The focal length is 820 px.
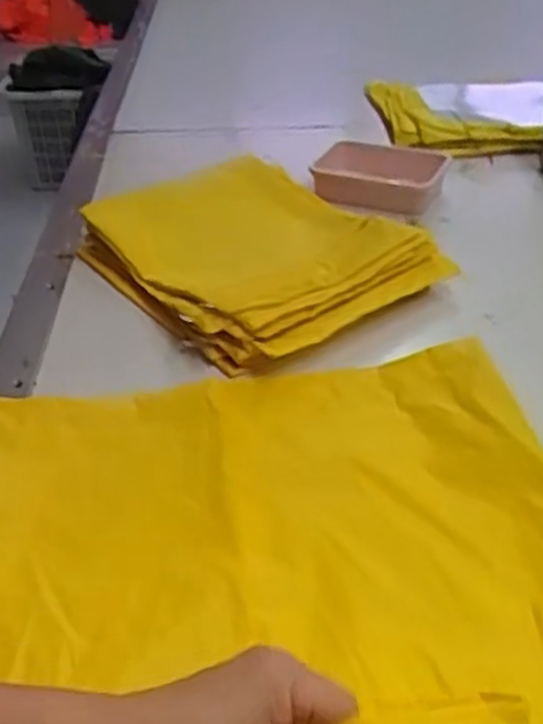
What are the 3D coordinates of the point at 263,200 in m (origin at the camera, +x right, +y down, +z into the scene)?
(-0.011, -0.203, 1.028)

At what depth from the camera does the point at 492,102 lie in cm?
166.0

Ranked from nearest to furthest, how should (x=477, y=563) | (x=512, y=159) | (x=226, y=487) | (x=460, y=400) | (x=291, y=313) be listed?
(x=477, y=563)
(x=226, y=487)
(x=460, y=400)
(x=291, y=313)
(x=512, y=159)

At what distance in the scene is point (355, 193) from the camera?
1121 mm

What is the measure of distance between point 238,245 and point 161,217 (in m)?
0.094

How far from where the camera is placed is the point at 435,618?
561mm

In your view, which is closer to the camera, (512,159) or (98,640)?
(98,640)

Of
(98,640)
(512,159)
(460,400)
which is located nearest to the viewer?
(98,640)

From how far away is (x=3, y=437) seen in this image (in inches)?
27.09

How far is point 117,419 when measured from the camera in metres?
0.712

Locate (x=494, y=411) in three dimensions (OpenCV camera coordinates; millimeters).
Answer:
(193, 43, 708)

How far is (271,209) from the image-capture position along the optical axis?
100.5cm

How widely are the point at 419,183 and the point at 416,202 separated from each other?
1.01 inches

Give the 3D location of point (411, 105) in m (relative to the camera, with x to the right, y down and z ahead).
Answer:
(0.256, -0.469, 1.498)

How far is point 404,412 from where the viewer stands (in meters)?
0.754

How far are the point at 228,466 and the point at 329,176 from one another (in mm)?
560

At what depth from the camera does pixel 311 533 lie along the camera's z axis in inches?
24.60

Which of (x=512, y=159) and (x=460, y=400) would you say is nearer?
(x=460, y=400)

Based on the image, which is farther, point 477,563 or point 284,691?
point 477,563

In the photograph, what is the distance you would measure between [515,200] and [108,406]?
2.539 ft

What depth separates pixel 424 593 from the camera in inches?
22.68

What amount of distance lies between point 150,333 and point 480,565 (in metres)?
0.449

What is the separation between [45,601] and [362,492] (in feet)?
0.846
